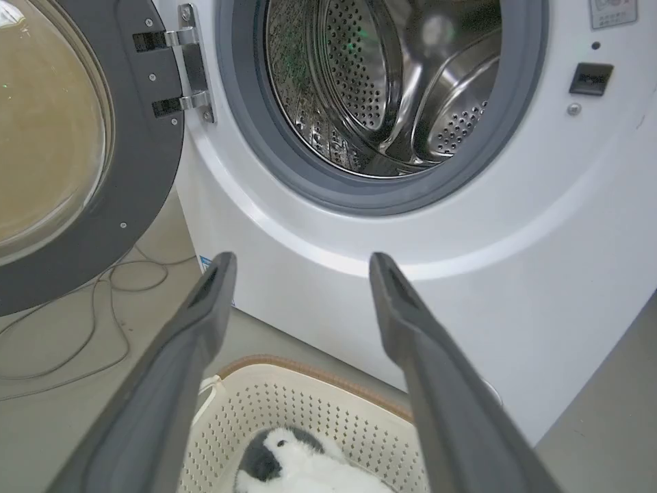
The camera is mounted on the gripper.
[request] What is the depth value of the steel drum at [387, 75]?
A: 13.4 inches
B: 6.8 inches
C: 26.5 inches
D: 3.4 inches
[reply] C: 26.5 inches
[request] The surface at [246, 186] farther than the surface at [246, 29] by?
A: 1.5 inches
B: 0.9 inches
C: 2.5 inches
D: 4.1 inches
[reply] D: 4.1 inches
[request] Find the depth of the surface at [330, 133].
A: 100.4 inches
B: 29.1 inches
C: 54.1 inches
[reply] B: 29.1 inches
